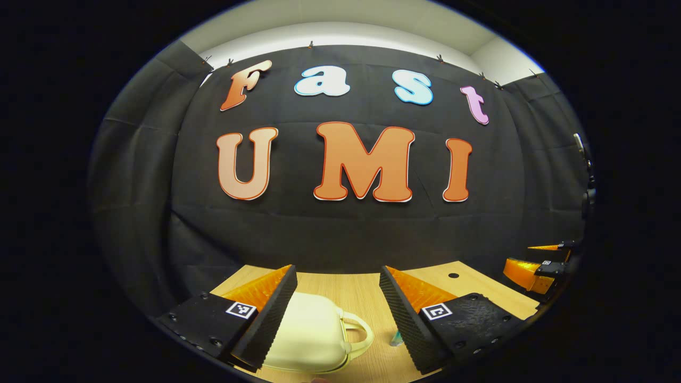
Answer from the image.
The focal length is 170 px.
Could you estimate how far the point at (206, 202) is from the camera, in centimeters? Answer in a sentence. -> The camera sees the point at (206, 202) at a depth of 66 centimeters.
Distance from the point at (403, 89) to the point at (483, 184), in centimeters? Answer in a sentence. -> The actual distance between the point at (483, 184) and the point at (403, 89) is close to 69 centimeters.
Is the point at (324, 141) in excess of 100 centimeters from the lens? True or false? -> False.
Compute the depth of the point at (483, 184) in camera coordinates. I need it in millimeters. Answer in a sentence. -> The point at (483, 184) appears at a camera distance of 668 millimeters.
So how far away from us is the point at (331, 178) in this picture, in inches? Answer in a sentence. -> The camera is separated from the point at (331, 178) by 26 inches.
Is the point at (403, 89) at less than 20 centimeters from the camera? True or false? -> False.
